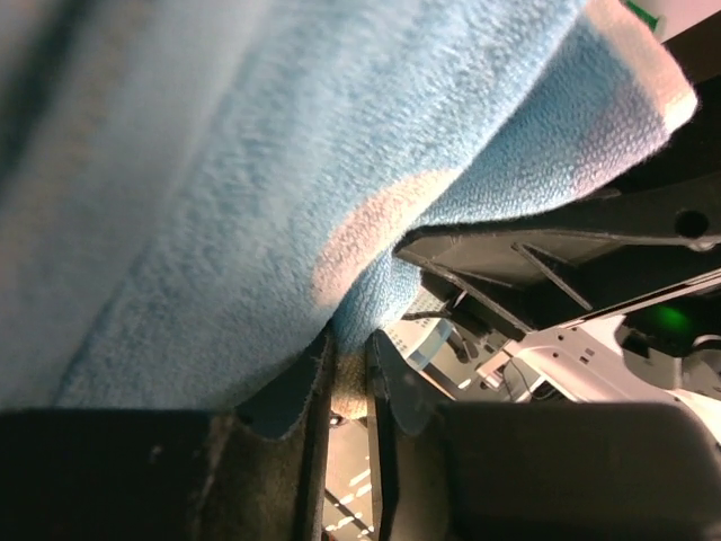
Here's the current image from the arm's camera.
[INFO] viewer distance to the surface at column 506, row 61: 8 centimeters
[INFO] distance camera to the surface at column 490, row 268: 15 centimeters
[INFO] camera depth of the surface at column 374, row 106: 8 centimeters
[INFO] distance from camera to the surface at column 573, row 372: 43 centimeters
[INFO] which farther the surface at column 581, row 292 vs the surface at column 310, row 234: the surface at column 581, row 292
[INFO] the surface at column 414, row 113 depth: 9 centimeters
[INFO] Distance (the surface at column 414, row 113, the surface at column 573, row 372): 42 centimeters
